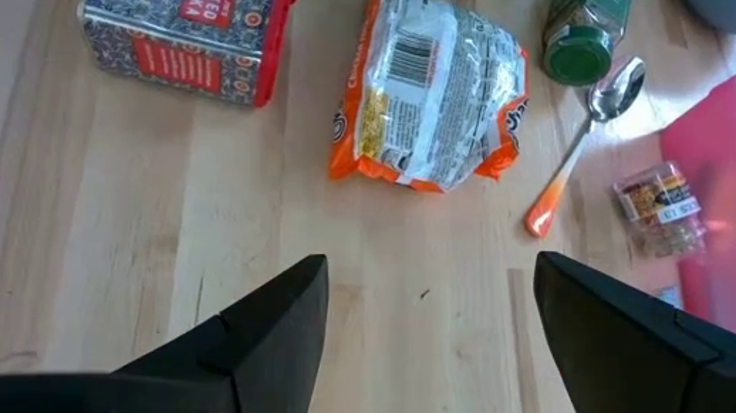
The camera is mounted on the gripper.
Up or down, in the image from the gripper's camera, to point the fingers at the green-lidded jar near (587, 12)? Answer in JSON.
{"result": "up"}
Distance between end-effector fingertips and the orange-handled spoon near (549, 202)? Answer in mm. Answer in JSON.
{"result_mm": 207}
Along the viewing direction, how far away is the green-lidded jar near (587, 12)? Answer in mm. Answer in JSON.
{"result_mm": 312}
